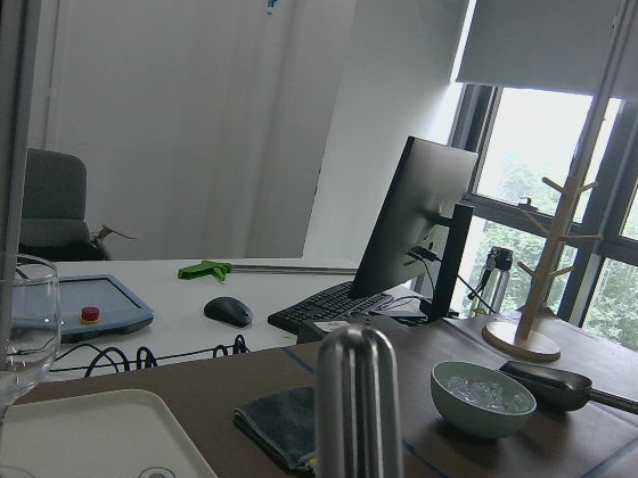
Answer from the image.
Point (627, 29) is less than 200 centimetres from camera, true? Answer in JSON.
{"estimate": true}
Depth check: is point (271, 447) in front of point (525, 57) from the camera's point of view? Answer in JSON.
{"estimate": true}
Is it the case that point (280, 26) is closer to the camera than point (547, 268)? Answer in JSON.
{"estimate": false}
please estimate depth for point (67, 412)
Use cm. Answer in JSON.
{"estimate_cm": 54.2}
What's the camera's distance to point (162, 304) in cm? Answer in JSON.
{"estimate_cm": 113.5}
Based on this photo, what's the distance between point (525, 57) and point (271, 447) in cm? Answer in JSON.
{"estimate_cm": 245.9}
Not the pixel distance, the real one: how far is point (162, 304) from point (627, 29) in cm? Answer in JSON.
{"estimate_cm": 118.0}
